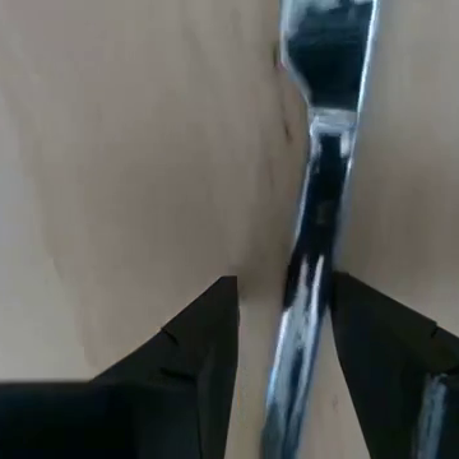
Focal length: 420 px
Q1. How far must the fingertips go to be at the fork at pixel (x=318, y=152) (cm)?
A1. 3.8

